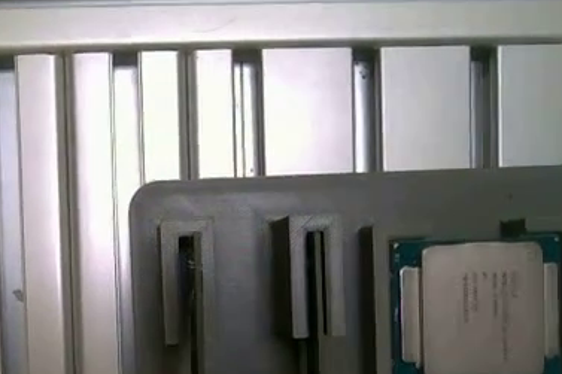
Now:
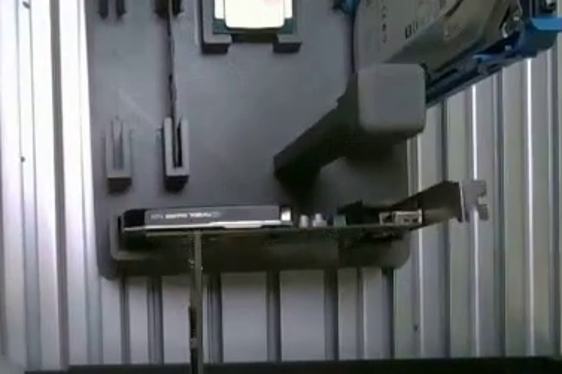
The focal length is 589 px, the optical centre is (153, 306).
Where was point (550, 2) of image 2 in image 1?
out of view
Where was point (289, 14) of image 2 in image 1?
[554, 347]
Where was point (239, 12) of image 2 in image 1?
[451, 353]
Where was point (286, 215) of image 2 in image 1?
out of view
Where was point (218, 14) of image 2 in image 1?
[408, 353]
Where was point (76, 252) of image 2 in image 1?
out of view
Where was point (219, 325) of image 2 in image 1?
out of view
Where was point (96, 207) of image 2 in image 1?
out of view
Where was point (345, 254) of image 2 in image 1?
out of view
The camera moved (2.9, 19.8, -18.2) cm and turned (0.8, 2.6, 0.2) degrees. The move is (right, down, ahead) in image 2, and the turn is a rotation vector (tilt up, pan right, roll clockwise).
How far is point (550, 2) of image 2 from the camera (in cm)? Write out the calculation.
Same point in image 1: out of view, so can't triangulate
Depth: about 23.4 cm
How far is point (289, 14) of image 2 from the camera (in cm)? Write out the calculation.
Same point in image 1: (554, 347)
Lens distortion: small
With the camera's turn undone = (554, 347) rotated by (-0.8, -2.6, -0.2) degrees = (517, 353)
Shift in y = 353 - 14 = 339 px
Pixels from centre = 353 - 306 = 47 px
Depth = (focal length * move down - pixels from centre * move ahead) / shift = (589 * 19.8 - 47 * (-18.2)) / 339 = (11662.2 - (-855.4)) / 339 = 12517.6 / 339 = 36.9 cm
